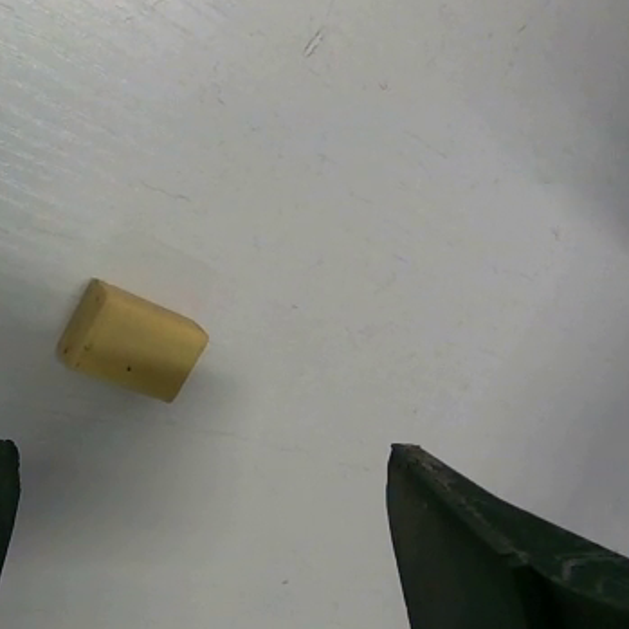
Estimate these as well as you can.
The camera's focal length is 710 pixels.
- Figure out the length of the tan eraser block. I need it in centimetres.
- Best guess, 3.4 cm.
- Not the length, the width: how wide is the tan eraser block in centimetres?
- Around 2.2 cm across.
